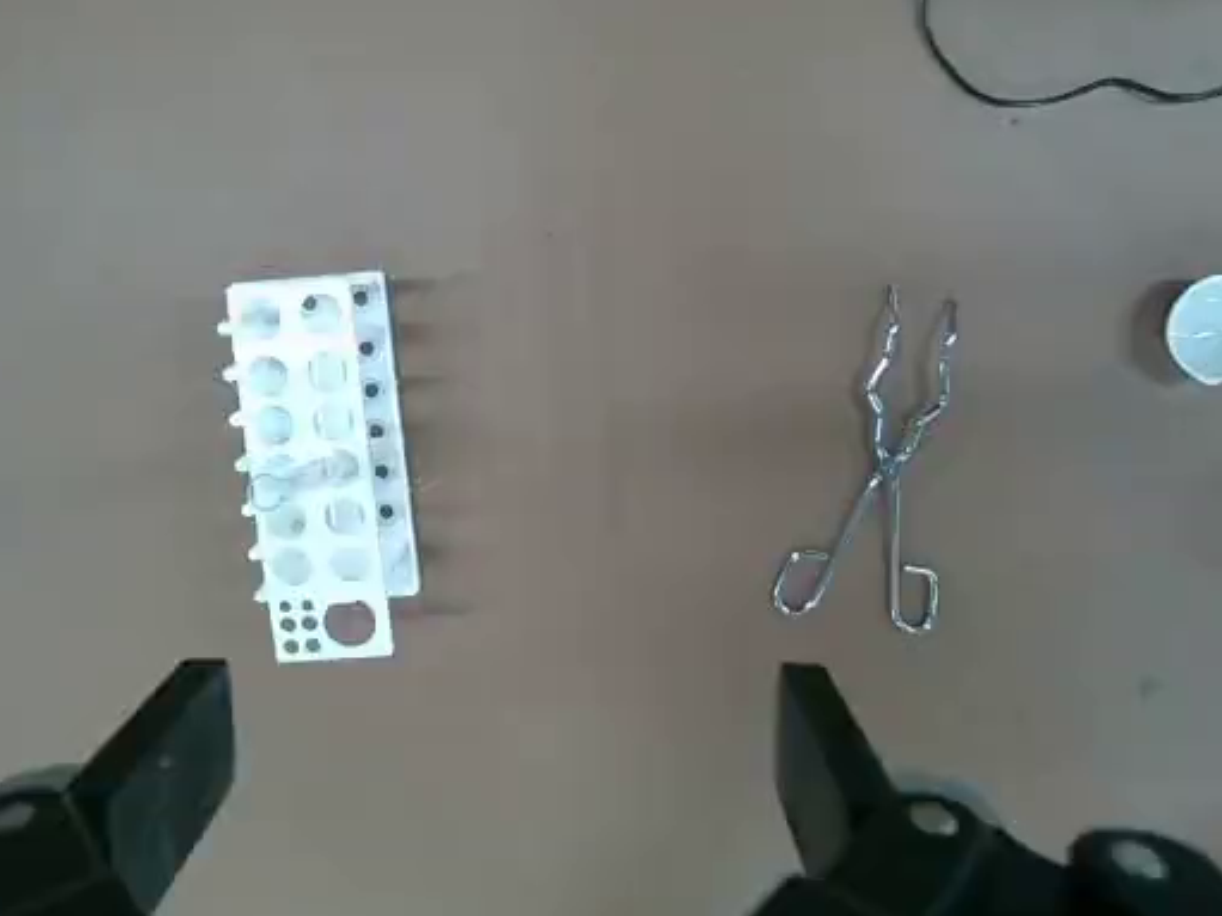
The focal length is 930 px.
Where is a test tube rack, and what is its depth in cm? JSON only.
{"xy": [324, 469], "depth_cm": 52.9}
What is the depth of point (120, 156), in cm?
59.7
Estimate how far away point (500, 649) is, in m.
0.646
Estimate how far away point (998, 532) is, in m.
0.623
